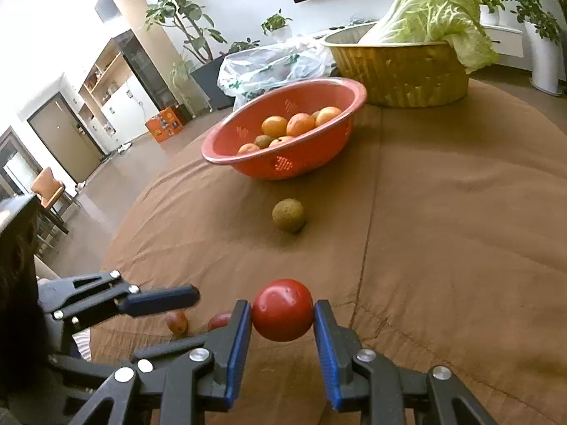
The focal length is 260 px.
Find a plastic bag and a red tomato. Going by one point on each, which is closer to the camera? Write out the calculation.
Plastic bag: pixel (254, 72), depth ≈ 32.2 cm
Red tomato: pixel (284, 306), depth ≈ 11.3 cm
Compare the depths: 11.3 < 32.2
Closer to the camera: red tomato
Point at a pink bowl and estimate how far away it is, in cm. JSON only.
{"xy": [309, 151], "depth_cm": 21.7}
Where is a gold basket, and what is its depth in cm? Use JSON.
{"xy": [400, 74], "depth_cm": 23.7}
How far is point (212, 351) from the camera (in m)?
0.083
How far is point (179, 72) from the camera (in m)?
2.304
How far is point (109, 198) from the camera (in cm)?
249.4
